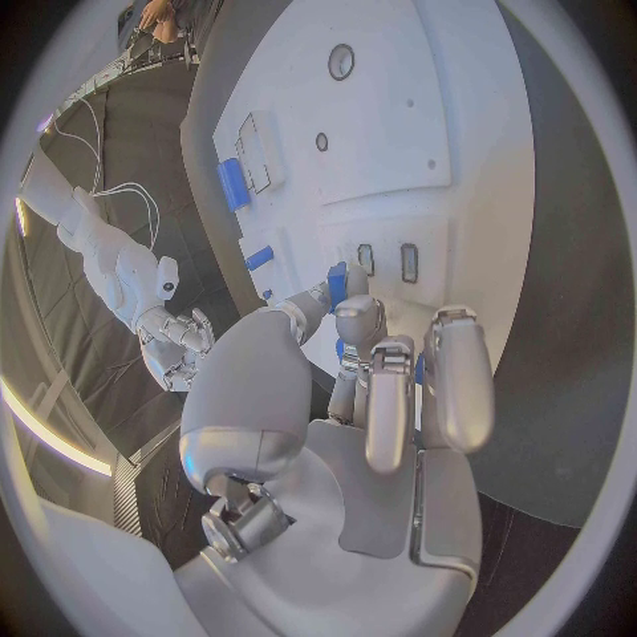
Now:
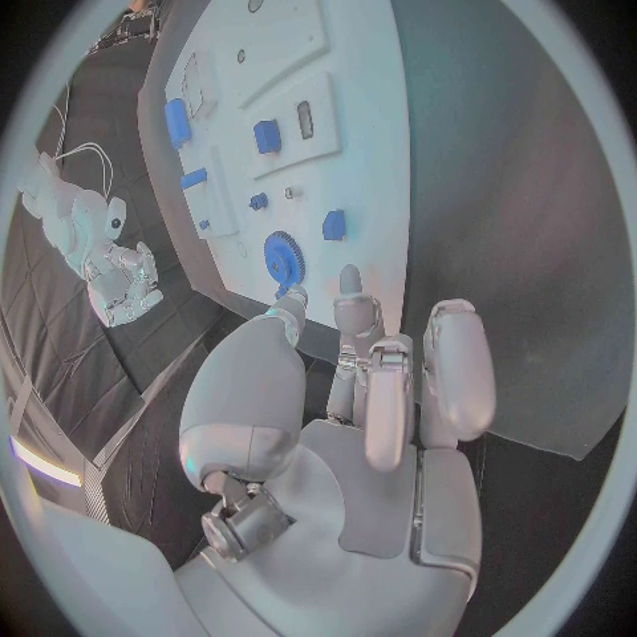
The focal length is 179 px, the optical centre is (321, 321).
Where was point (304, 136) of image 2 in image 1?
[405, 278]
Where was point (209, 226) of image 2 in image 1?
[272, 295]
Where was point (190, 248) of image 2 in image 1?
[243, 292]
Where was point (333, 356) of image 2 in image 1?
hidden
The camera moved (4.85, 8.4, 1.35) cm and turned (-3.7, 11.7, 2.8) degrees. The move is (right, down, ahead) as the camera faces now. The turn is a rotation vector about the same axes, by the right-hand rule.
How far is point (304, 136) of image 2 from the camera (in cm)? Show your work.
In image 1: (405, 278)
Lens distortion: too large to triangulate
Depth ~ 11.6 cm
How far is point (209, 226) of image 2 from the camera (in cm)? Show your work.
In image 1: (272, 295)
Lens distortion: too large to triangulate
Depth ~ 26.2 cm
